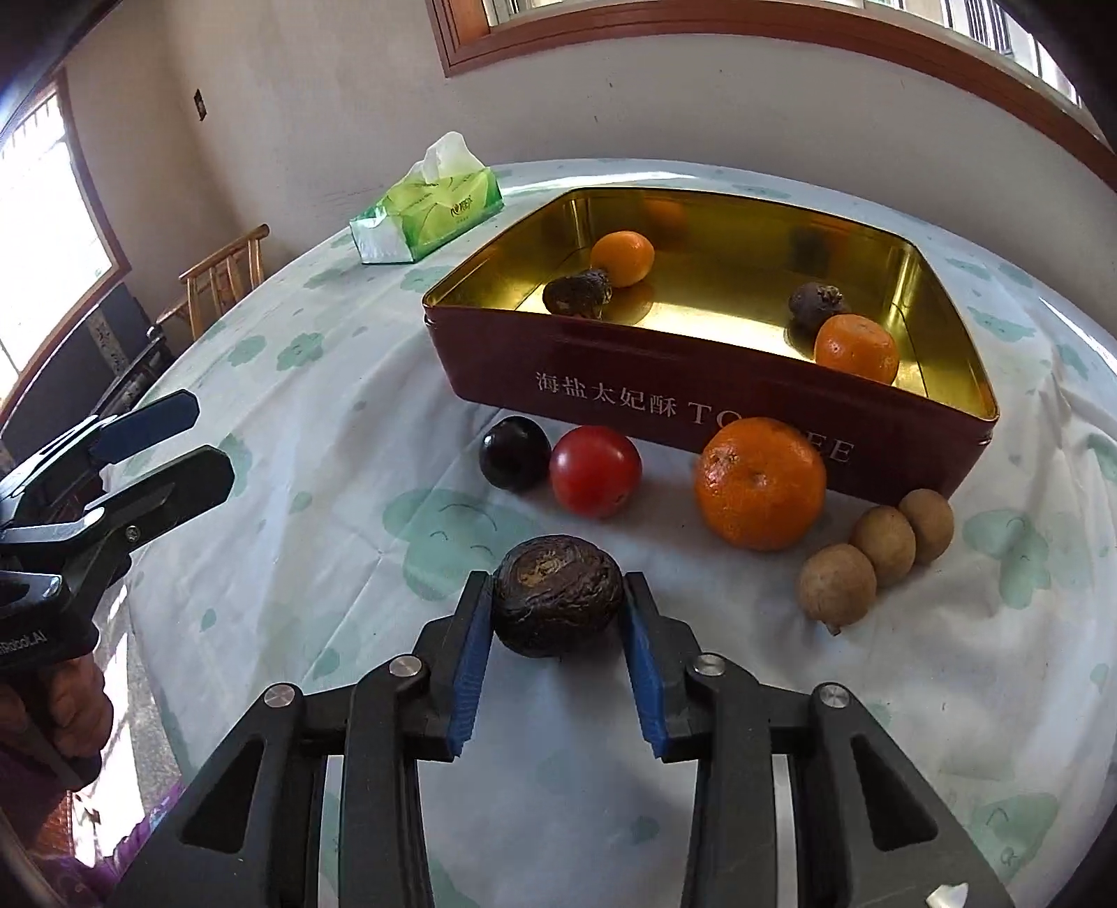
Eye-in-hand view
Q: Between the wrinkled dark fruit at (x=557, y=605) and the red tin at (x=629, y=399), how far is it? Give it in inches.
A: That's roughly 3.2 inches.
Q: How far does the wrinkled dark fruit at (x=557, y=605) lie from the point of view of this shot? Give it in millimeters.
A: That's 103 millimeters.
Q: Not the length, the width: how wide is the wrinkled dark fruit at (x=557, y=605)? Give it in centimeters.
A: I'd say 3.5 centimeters.
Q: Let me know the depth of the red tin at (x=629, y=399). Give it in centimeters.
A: About 15.2 centimeters.
